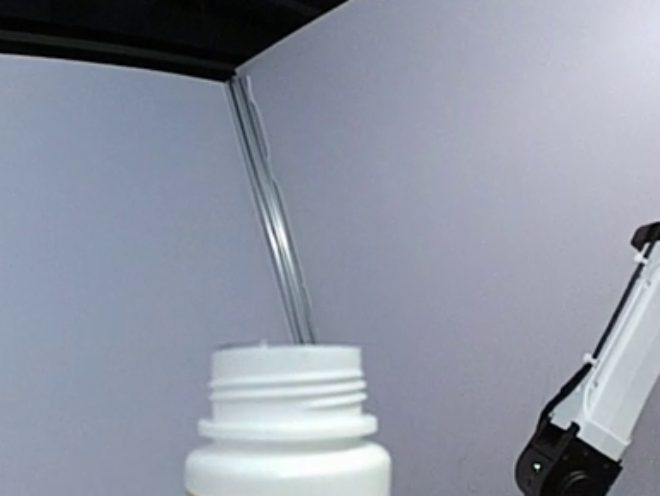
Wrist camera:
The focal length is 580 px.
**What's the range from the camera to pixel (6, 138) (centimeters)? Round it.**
74cm

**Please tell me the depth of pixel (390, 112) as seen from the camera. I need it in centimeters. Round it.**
96cm

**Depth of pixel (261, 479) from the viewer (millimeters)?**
75mm

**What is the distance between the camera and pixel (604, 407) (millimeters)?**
404mm

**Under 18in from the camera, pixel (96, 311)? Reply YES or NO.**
NO

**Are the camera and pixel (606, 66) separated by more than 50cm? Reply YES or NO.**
YES

